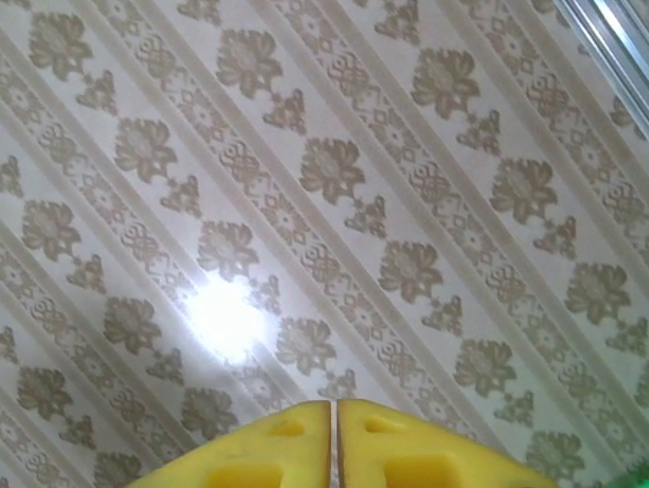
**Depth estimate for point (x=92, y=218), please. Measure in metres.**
0.600 m, roughly.

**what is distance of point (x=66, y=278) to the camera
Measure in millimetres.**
Roughly 619 mm from the viewpoint.

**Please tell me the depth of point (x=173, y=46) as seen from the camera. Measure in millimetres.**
Roughly 550 mm.

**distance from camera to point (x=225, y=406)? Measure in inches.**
About 25.4 in from the camera.

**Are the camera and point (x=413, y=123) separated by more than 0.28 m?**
yes

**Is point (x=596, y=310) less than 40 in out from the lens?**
yes

